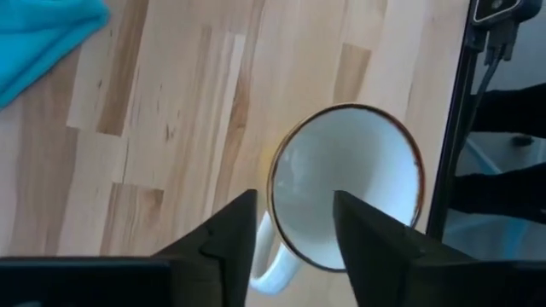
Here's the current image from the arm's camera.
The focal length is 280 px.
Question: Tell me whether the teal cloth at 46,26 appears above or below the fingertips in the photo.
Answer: above

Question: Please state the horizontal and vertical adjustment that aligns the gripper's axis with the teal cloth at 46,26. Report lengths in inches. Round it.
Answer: left 7 in, up 3 in

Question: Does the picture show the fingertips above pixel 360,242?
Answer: yes

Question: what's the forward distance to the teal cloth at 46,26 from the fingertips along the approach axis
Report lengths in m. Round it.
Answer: approx. 0.12 m

